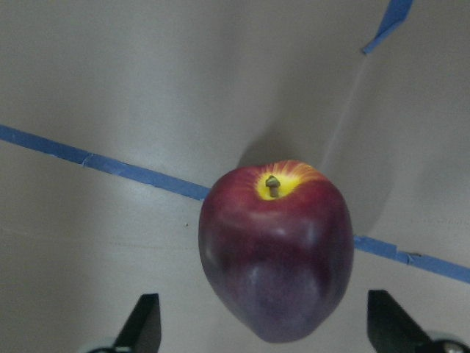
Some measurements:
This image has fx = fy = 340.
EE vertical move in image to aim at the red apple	up
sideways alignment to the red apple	right: 4 mm
